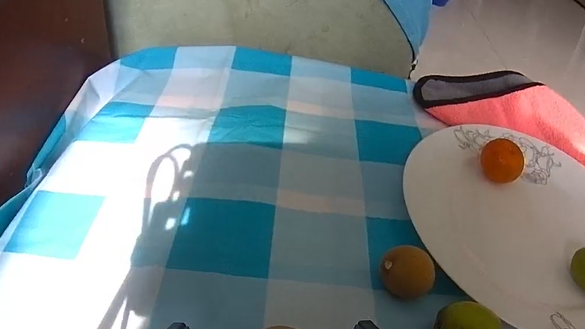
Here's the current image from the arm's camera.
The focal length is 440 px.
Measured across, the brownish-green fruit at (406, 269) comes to 0.029 meters.
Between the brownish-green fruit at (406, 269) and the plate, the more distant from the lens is the plate.
